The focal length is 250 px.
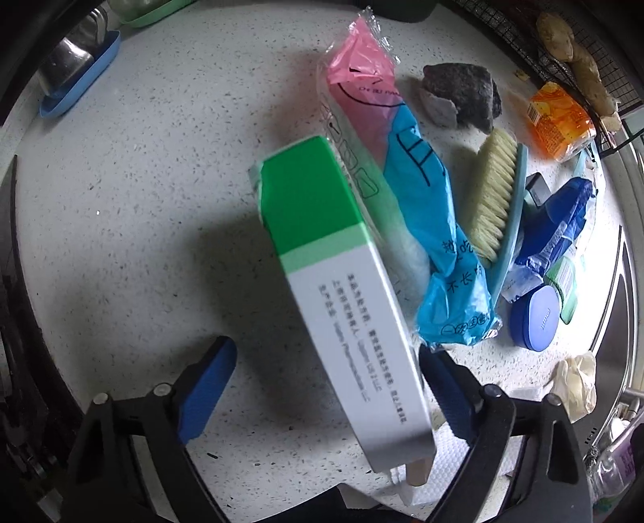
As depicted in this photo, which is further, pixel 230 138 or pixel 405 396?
pixel 230 138

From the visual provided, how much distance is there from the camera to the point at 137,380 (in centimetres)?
10.7

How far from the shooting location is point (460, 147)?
13.2 cm

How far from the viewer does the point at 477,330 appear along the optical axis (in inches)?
3.20

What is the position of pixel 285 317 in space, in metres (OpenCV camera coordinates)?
(-0.019, 0.023, 0.118)

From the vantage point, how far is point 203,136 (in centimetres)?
11.9

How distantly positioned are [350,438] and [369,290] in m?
0.103

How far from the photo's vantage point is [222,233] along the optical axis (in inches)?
4.62

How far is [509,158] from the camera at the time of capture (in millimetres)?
99

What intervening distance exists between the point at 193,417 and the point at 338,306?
0.063 m

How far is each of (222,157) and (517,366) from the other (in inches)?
9.41

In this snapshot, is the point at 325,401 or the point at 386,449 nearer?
the point at 386,449

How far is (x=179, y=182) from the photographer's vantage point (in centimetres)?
11.6

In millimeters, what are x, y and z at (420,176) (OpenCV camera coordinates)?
(34, -34, 79)

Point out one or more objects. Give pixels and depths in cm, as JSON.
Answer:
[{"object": "bench", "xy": [141, 201], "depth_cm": 11.3}, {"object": "green-and-white box", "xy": [346, 290], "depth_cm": 7.0}]

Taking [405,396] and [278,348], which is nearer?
[405,396]

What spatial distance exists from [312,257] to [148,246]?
0.106 meters

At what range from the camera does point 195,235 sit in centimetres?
11.6
